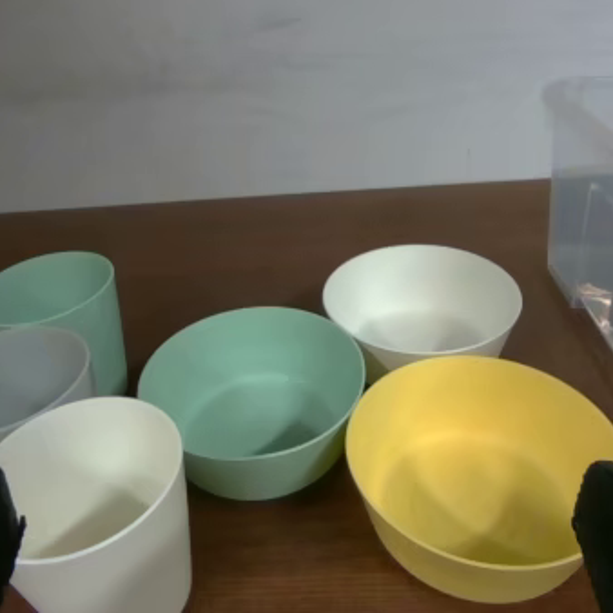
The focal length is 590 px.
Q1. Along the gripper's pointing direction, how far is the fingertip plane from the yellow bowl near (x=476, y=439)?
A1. 17.6 cm

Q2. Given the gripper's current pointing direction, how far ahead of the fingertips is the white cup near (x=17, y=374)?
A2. 17.8 cm

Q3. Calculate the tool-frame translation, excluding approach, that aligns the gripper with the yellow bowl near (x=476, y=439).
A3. Right by 9.3 cm / down by 13.9 cm

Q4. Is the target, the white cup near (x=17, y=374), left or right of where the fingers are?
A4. Left

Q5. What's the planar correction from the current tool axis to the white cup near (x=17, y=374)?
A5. Left by 14.6 cm / down by 9.9 cm

